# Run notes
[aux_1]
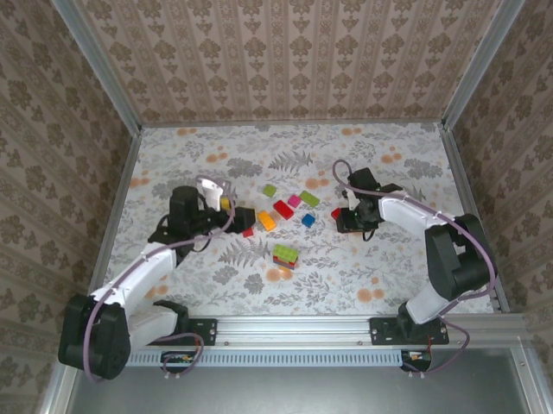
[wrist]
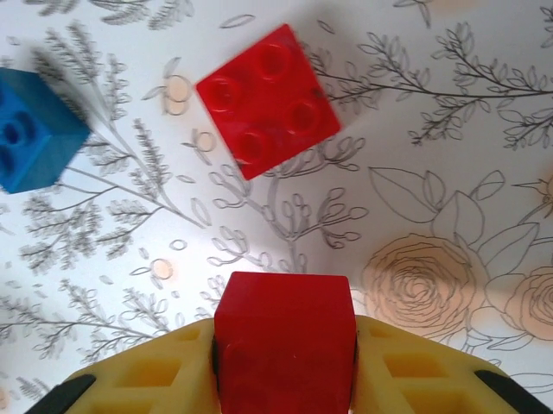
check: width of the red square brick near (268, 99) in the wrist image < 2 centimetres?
No
